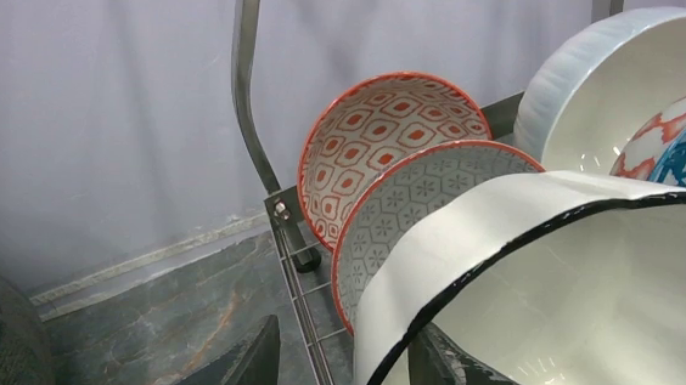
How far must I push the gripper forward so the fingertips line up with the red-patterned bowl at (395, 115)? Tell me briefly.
Approx. 183 mm.
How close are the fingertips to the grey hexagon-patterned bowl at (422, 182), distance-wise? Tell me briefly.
About 84 mm.
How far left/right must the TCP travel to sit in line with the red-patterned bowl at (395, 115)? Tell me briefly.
Roughly 33 mm right.
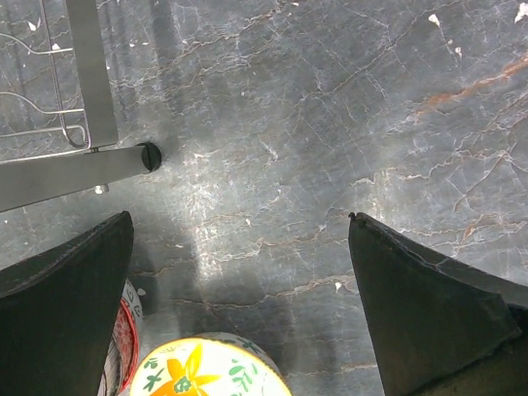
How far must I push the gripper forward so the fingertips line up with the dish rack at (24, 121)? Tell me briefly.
Approx. 151 mm.
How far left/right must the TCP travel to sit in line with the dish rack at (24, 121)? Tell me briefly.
Roughly 175 mm left.
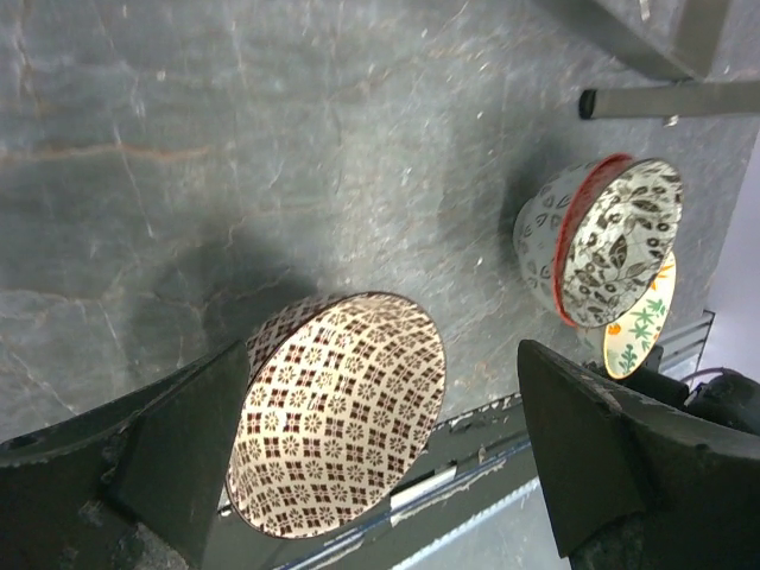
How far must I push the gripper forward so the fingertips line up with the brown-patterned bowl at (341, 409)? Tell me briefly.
Approx. 27 mm.
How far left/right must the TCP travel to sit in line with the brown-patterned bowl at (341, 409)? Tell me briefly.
Roughly 22 mm left.
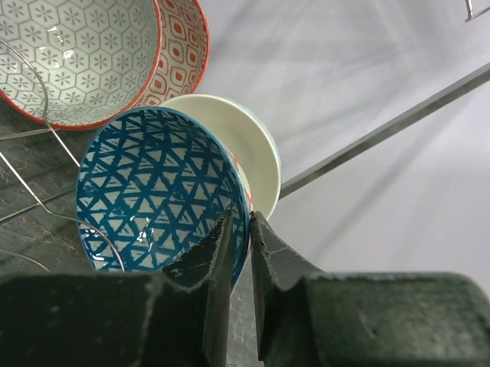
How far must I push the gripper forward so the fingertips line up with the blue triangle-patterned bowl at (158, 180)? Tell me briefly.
Approx. 31 mm.
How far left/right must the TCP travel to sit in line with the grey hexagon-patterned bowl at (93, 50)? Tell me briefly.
Roughly 109 mm left.
